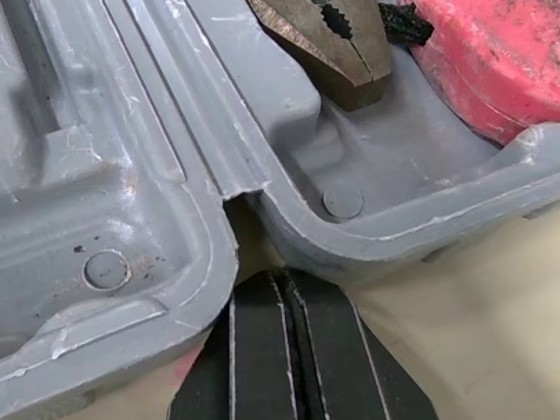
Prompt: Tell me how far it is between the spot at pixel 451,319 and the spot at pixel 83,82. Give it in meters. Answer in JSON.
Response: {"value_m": 0.084}

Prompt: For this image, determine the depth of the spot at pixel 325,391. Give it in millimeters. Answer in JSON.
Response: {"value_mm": 64}

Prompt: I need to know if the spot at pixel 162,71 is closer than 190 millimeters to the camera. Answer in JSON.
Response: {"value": true}

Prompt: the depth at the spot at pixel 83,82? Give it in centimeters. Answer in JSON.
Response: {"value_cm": 9.9}

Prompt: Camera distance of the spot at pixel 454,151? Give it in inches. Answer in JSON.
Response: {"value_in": 4.6}

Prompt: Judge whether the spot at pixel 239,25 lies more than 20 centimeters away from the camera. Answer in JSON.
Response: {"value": false}

